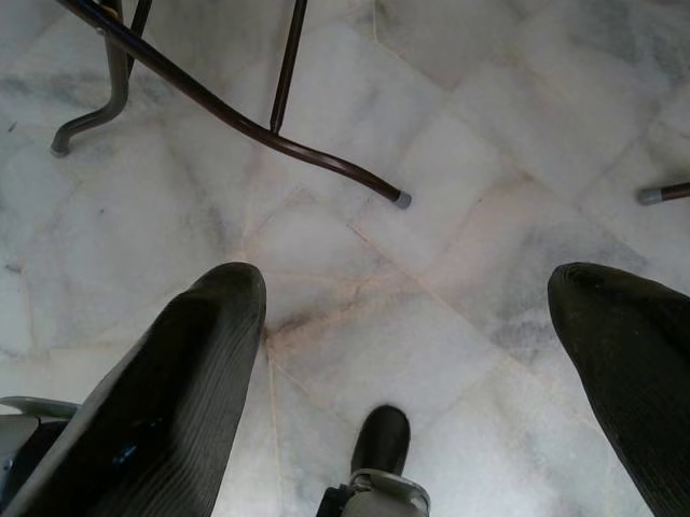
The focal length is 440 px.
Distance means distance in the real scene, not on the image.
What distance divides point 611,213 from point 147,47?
2.255 ft

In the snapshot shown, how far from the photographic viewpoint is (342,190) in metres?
0.73

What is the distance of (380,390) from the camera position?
647 millimetres

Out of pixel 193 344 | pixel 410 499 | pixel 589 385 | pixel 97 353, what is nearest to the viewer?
pixel 193 344

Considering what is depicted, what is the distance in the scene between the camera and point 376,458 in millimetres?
587

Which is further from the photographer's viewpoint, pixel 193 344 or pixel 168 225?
pixel 168 225

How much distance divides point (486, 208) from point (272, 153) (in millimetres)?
372

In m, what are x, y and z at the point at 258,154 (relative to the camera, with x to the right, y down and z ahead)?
(-0.152, -0.186, 0.759)

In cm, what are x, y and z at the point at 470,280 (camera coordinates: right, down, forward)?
(19.2, 2.9, 67.3)

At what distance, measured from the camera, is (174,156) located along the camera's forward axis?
78.2 centimetres

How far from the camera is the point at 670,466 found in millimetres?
68

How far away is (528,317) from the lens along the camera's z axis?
0.65 metres

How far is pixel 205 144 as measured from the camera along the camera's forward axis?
778 millimetres

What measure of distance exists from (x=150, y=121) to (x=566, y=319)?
0.87 m

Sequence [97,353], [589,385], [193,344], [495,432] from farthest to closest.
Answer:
1. [97,353]
2. [495,432]
3. [589,385]
4. [193,344]

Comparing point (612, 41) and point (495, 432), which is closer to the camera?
point (495, 432)

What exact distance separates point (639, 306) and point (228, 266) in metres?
0.08

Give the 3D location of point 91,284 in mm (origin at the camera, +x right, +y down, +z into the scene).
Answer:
(-434, 39, 744)

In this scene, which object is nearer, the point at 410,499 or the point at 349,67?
the point at 410,499

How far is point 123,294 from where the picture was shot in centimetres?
73.2

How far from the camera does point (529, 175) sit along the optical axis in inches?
27.87

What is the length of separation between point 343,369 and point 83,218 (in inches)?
21.13

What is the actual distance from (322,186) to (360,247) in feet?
0.40
